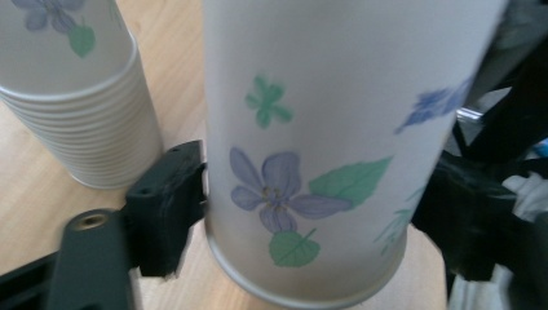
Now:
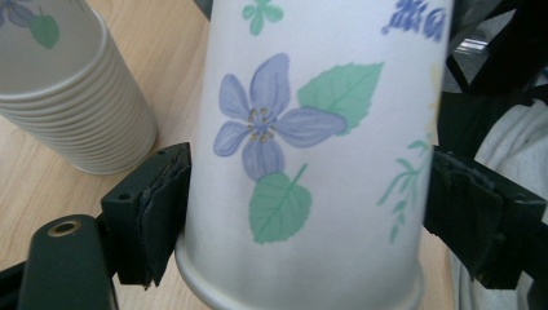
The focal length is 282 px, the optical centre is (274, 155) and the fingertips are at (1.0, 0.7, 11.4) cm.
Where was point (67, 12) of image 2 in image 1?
[106, 27]
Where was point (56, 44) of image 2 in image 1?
[88, 54]
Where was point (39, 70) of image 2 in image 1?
[65, 75]
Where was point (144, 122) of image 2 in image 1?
[151, 141]
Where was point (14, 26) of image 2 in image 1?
[55, 31]
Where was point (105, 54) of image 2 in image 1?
[130, 71]
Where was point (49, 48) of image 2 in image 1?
[82, 57]
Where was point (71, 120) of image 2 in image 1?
[82, 129]
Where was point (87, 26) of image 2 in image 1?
[120, 42]
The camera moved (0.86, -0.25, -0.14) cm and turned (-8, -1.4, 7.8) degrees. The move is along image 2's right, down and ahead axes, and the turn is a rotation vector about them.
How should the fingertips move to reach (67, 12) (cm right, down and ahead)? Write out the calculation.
Same point in image 1: (106, 27)
Lens distortion: small
Corrected for the turn = (106, 27) rotated by (8, 1.4, -7.8) degrees = (84, 4)
Parallax in x = 84 - 67 = 17 px
Pixels from centre = 84 - 274 = -190 px
Depth = (focal length * move right - pixels from centre * move ahead) / parallax = (282 * 0.86 - (-190) * (-0.14)) / 17 = (242.52 - 26.6) / 17 = 215.92 / 17 = 12.7 cm
Right of the camera = (x - centre x) * depth / focal length = (67 - 274) * 12.7 / 282 = -9.3 cm
Down from the camera = (y - centre y) * depth / focal length = (12 - 155) * 12.7 / 282 = -6.4 cm
Offset = (right, down, depth) - fingertips = (-9.3, -6.4, 12.7) - (1.0, 0.7, 11.4) = (-10.3, -7.1, 1.3) cm
Would the fingertips close on that exact spot? no
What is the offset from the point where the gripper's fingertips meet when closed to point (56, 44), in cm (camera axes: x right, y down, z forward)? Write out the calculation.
Same point in image 1: (88, 54)
Lens distortion: small
Corrected for the turn = (88, 54) rotated by (8, 1.4, -7.8) degrees = (73, 37)
Parallax in x = 73 - 56 = 17 px
Pixels from centre = 73 - 274 = -201 px
Depth = (focal length * move right - pixels from centre * move ahead) / parallax = (282 * 0.86 - (-201) * (-0.14)) / 17 = (242.52 - 28.14) / 17 = 214.38 / 17 = 12.6 cm
Right of the camera: about -9.9 cm
Down from the camera: about -5.0 cm
Offset = (right, down, depth) - fingertips = (-9.9, -5.0, 12.6) - (1.0, 0.7, 11.4) = (-10.9, -5.7, 1.2) cm
Would the fingertips close on that exact spot? no
